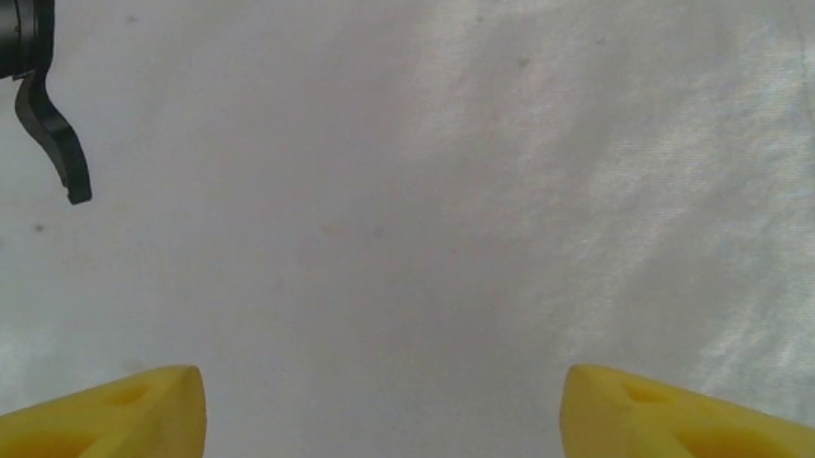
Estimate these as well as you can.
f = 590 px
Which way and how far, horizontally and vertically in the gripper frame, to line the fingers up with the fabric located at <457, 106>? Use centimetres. 1.9 to the right; 2.2 up
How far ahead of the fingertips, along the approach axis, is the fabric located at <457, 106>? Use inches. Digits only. 2.8
